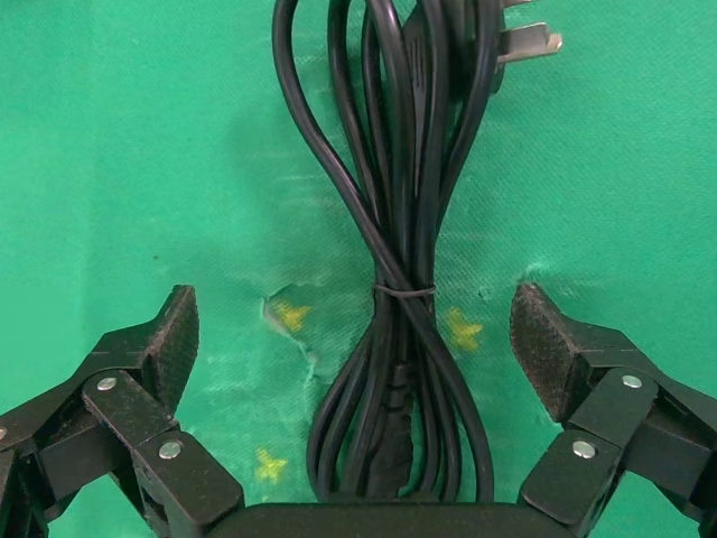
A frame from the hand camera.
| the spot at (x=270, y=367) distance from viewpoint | 20.3 cm. |
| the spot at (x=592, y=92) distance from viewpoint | 17.5 cm. |
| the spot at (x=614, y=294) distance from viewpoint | 18.4 cm. |
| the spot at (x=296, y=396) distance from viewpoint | 20.4 cm. |
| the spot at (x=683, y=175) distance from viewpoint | 17.5 cm. |
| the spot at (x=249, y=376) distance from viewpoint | 20.4 cm. |
